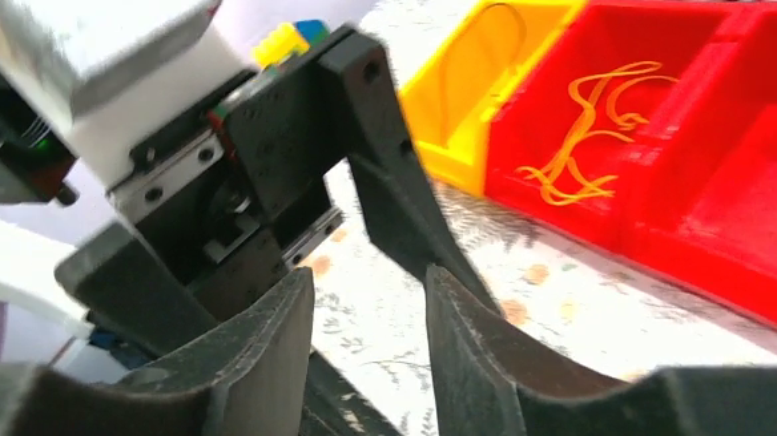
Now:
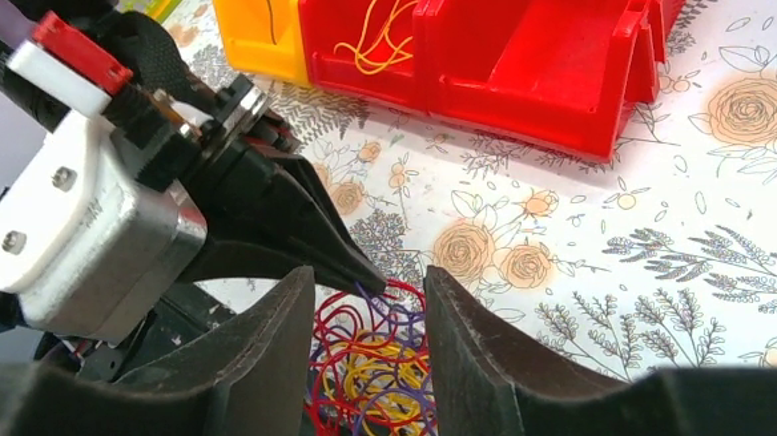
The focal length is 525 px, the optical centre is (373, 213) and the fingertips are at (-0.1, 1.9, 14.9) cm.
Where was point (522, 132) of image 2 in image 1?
[721, 294]
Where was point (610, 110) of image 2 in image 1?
out of view
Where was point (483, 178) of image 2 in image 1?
[669, 331]
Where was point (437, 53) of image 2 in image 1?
[640, 201]
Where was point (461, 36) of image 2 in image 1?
[664, 186]
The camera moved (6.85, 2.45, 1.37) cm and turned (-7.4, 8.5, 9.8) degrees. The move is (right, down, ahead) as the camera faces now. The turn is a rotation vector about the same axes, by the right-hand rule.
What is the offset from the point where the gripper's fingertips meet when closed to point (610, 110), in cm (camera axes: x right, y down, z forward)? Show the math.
Same point in image 1: out of view, so can't triangulate
Depth by eye ≈ 25.8 cm
Right of the camera ≈ 11.8 cm
Down from the camera ≈ -5.1 cm
Offset = (right, down, depth) - fingertips = (11.8, -5.1, 25.8) - (-0.1, 1.9, 14.9) = (11.9, -7.0, 10.9) cm
Is that point where the fingertips would close? no
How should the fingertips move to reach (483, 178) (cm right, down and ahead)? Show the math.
Same point in image 1: (669, 331)
Lens distortion: small
Without the rotation = (669, 331) rotated by (7.4, -8.5, -9.8) degrees = (579, 215)
Shift in x = 579 - 483 = 96 px
Pixels from centre = 579 - 373 = 206 px
Depth = (focal length × move right - pixels from centre × move ahead) / shift = (525 × 6.85 - 206 × 1.37) / 96 = (3596.25 - 282.22) / 96 = 3314.03 / 96 = 34.5 cm
Right of the camera = (x - centre x) × depth / focal length = (483 - 373) × 34.5 / 525 = 7.2 cm
Down from the camera = (y - centre y) × depth / focal length = (178 - 213) × 34.5 / 525 = -2.3 cm
Offset = (right, down, depth) - fingertips = (7.2, -2.3, 34.5) - (-0.1, 1.9, 14.9) = (7.3, -4.2, 19.6) cm
Is that point where the fingertips would close? no
